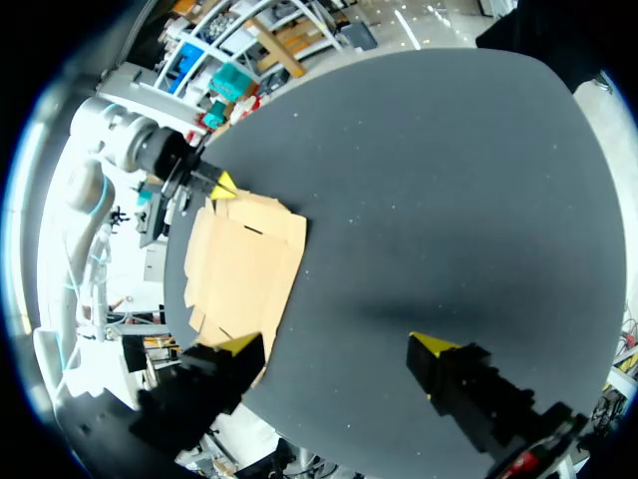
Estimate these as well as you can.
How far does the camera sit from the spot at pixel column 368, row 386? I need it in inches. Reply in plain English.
From the viewpoint of this photo, the spot at pixel column 368, row 386 is 8 in away.
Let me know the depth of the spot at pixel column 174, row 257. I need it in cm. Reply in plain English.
The depth of the spot at pixel column 174, row 257 is 57 cm.
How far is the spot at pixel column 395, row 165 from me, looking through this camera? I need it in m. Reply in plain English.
In this image, the depth of the spot at pixel column 395, row 165 is roughly 0.22 m.
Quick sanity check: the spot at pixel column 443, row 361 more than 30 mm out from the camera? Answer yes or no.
yes
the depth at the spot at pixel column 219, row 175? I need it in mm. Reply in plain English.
The depth of the spot at pixel column 219, row 175 is 268 mm.
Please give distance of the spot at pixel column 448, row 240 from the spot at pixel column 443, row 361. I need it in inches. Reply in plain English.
The Euclidean distance from the spot at pixel column 448, row 240 to the spot at pixel column 443, row 361 measures 6 in.
